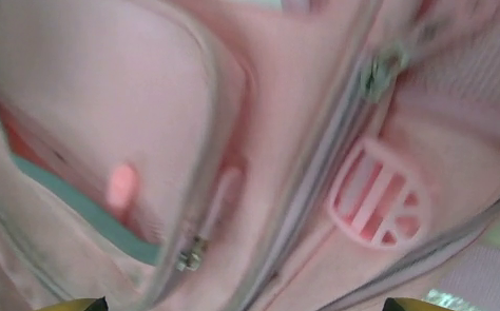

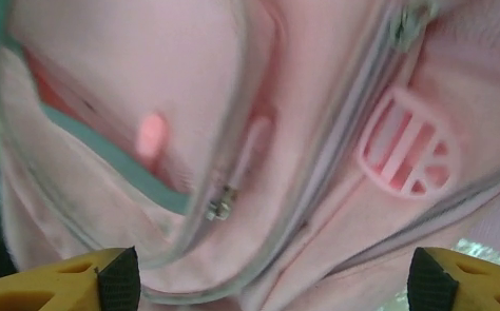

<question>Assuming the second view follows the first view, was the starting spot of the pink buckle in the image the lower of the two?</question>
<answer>yes</answer>
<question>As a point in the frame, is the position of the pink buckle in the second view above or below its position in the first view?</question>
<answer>above</answer>
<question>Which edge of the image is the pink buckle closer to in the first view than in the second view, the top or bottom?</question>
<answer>bottom</answer>
